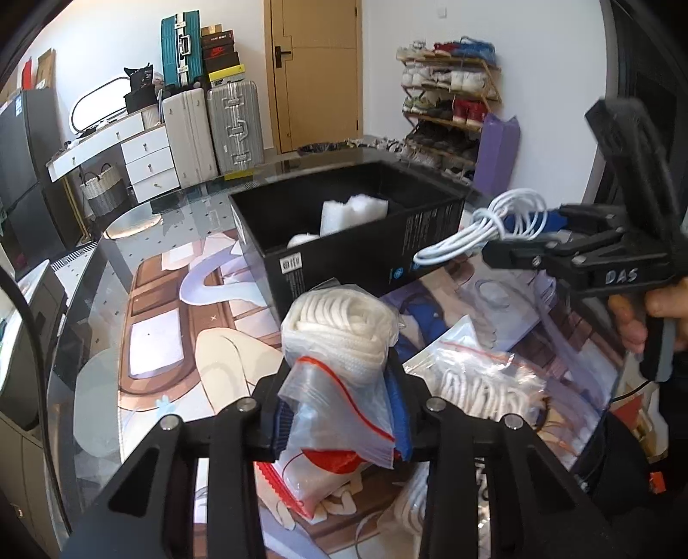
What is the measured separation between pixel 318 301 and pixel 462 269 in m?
0.184

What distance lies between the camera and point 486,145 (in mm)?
1134

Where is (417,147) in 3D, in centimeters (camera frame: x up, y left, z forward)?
(99.6, -53.3, 166.4)

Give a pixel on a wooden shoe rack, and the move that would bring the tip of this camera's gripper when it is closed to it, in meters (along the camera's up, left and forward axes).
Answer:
(451, 89), offset (1.170, -0.629, 0.992)

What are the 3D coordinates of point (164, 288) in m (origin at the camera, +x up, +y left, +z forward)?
(-0.003, 0.186, 0.229)

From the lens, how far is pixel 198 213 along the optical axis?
1.269 ft

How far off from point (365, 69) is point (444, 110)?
4.078 feet

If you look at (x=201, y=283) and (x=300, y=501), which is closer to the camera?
(x=300, y=501)

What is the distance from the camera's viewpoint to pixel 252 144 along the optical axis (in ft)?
5.183

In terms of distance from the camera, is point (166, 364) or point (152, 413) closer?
point (152, 413)

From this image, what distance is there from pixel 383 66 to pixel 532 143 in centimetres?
150.5

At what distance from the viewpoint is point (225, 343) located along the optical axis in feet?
0.603

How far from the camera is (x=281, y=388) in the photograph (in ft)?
0.282

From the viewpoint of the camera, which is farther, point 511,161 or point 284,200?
point 511,161

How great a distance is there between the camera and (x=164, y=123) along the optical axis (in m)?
1.176

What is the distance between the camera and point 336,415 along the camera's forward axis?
9.1 cm

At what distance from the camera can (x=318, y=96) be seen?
1992 millimetres

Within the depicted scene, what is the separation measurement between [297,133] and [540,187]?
2.055 m
